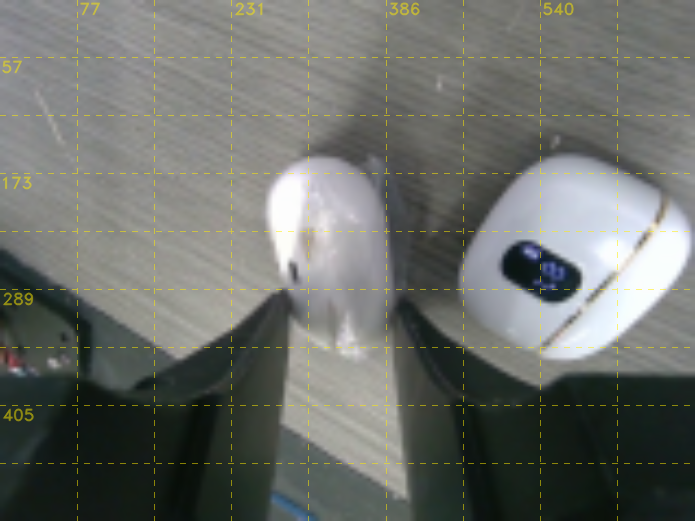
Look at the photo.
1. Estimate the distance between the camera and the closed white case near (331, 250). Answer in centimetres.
Approximately 12.4 centimetres.
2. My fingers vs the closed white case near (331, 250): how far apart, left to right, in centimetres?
Left 0.2 centimetres.
